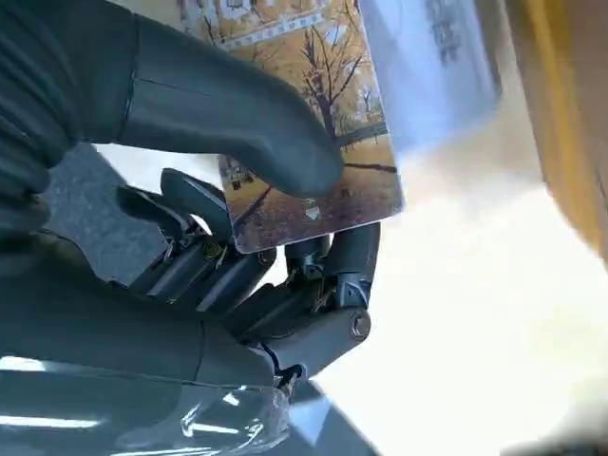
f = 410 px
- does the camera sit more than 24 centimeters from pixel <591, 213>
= no
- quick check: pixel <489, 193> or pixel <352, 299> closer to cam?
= pixel <352, 299>
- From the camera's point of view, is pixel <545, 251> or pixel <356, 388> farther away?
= pixel <356, 388>
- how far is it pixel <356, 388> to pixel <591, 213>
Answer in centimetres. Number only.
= 18.8
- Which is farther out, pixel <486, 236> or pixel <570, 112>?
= pixel <486, 236>
